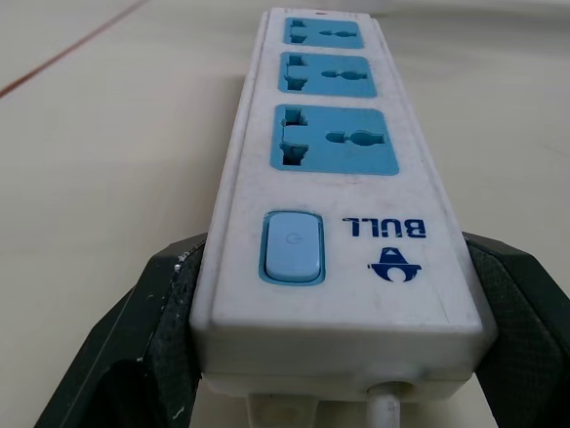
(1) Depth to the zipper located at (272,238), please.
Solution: I can't spot any zipper.
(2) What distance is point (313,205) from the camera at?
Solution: ~3.4 inches
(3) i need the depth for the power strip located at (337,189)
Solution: ~3.6 inches
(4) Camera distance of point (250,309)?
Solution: ~2.7 inches
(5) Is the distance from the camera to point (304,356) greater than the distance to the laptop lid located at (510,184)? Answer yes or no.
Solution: I can't see the laptop lid here.
